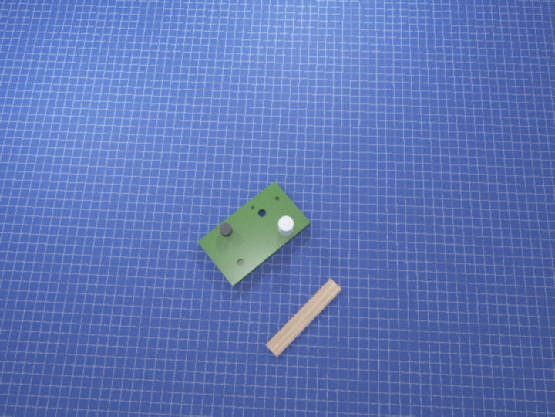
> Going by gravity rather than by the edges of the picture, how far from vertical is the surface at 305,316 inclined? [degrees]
90 degrees.
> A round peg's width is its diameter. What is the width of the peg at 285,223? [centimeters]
2.7 cm.
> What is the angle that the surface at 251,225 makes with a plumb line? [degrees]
90 degrees.
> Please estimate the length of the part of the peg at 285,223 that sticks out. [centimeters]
4.0 cm.
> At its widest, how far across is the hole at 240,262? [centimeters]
1.3 cm.
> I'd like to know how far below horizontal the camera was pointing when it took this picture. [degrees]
73 degrees.
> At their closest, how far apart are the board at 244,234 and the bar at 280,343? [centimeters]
10.4 cm.
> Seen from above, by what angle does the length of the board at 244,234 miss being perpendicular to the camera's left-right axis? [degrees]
53 degrees.
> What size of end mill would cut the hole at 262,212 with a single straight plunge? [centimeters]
1.6 cm.
